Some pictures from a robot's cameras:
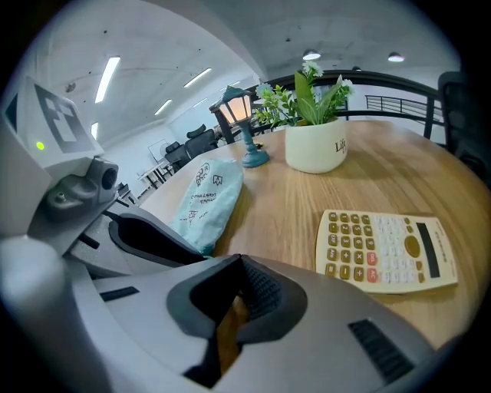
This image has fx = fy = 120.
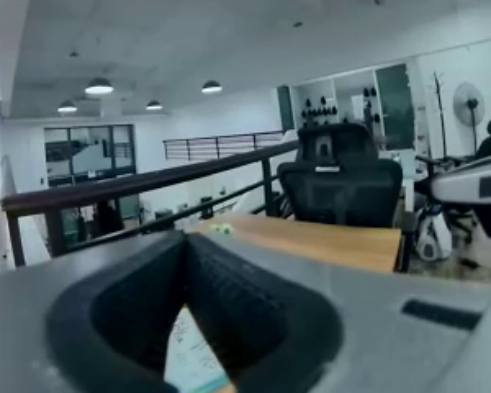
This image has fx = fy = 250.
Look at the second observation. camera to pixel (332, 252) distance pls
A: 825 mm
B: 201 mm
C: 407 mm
A
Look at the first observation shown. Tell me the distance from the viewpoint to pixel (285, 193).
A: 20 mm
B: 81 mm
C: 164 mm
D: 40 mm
C
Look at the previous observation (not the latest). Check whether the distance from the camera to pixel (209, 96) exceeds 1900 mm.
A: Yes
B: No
A
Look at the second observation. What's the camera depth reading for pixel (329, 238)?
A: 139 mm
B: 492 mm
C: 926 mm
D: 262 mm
C
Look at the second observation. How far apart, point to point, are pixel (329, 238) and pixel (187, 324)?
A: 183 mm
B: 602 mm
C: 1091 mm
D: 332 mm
B
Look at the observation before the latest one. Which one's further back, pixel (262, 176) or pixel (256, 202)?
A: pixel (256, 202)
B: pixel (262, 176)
B
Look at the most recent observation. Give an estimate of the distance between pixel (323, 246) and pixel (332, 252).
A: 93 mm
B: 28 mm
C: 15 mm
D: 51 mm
D
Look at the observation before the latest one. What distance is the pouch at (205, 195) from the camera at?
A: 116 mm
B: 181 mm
B
